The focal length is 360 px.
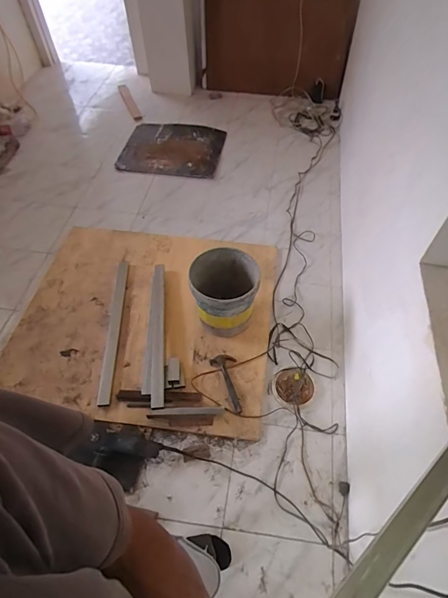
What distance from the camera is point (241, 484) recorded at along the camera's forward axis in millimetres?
1302

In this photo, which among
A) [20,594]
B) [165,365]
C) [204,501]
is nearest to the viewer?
[20,594]

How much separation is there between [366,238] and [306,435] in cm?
90.7

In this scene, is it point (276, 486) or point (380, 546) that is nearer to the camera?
point (380, 546)

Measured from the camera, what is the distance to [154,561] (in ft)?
1.20

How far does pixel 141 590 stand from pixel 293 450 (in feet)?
3.63

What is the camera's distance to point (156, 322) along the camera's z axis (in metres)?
1.70

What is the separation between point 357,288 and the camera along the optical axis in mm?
1669

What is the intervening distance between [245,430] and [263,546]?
39.9cm

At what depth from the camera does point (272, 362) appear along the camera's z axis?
5.184ft

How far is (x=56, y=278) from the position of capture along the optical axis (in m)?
1.91

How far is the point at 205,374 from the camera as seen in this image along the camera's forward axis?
1.54 meters

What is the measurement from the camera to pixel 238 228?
2.07 metres

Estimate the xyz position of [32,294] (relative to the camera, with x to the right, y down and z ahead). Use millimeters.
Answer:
(-947, -17, 1827)

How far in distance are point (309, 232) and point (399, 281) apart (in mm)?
835

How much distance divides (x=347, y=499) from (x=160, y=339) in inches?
39.79

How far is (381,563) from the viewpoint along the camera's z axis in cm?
55.2

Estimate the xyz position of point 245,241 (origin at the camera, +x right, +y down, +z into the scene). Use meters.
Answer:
(0.125, -0.316, 2.011)

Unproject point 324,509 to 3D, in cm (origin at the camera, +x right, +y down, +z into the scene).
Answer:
(37.0, 76.9, 124.2)

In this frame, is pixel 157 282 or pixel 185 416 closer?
pixel 185 416

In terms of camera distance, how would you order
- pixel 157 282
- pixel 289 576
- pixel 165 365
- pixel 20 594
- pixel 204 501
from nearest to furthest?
pixel 20 594 → pixel 289 576 → pixel 204 501 → pixel 165 365 → pixel 157 282

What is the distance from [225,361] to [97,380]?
0.56 metres
